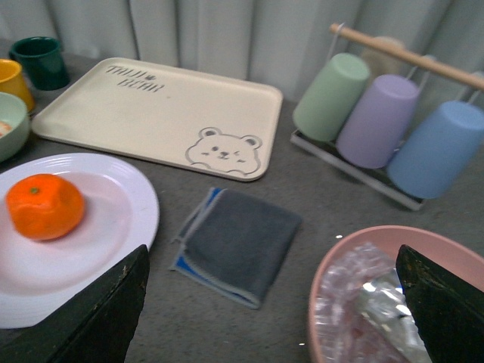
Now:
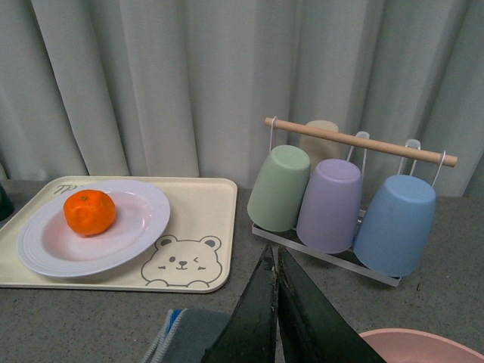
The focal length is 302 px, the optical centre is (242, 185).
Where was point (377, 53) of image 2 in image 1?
out of view
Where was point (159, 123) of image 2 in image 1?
[219, 14]
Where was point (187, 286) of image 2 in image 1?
[226, 173]
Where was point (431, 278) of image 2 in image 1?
[451, 211]
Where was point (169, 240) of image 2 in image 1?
[213, 132]
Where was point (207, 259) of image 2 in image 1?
[247, 154]
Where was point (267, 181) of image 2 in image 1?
[321, 87]
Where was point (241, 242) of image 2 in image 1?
[279, 146]
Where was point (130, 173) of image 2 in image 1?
[179, 65]
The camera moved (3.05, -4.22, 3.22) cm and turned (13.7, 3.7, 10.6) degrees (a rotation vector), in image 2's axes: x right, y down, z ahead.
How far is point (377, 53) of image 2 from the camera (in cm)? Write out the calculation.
Match in image 1: out of view, so can't triangulate
Estimated depth ≈ 51.4 cm
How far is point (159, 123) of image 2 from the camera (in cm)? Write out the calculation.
Match in image 1: (219, 14)
Lens distortion: small
With the camera's turn undone = (219, 14) rotated by (-13.7, -3.7, -10.6) degrees = (180, 106)
Disparity in x = 180 − 159 = 21 px
Pixels from centre = 180 − 242 = -62 px
Depth = (focal length × move right − pixels from centre × move ahead) ÷ disparity = (302 × 3.05 − (-62) × 3.22) ÷ 21 = (921.1 − (-199.64)) ÷ 21 = 1120.74 ÷ 21 = 53.4 cm
